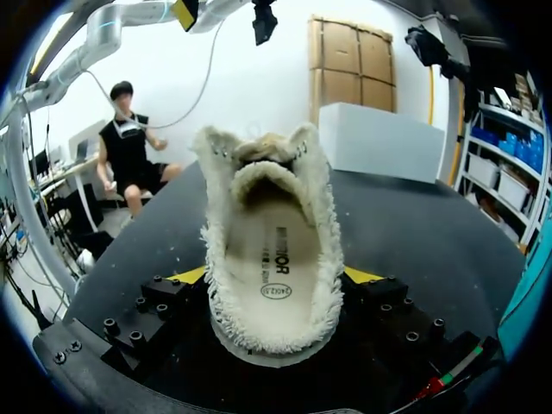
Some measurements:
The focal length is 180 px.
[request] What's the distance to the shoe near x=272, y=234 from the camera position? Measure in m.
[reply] About 0.14m
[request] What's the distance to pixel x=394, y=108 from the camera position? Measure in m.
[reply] About 1.24m
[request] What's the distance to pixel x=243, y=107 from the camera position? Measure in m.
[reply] About 1.38m
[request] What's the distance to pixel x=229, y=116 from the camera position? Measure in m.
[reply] About 1.42m
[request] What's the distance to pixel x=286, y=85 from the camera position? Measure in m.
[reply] About 1.30m
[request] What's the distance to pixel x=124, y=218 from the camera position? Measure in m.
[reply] About 1.50m
